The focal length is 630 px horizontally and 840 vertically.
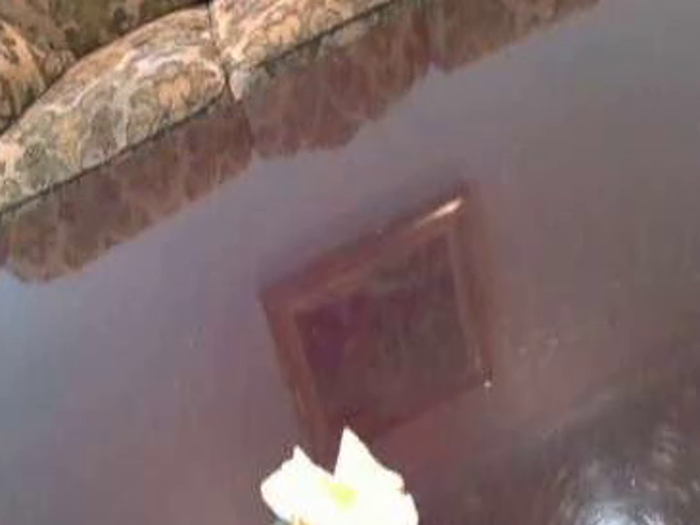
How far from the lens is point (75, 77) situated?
120.4 cm

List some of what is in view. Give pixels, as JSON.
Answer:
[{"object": "glossy table", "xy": [68, 451]}, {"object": "yellow scrap", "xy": [344, 524]}]

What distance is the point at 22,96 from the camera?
3.811 feet

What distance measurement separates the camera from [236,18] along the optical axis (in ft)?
3.79

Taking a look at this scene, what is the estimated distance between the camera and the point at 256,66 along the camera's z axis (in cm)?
96.5
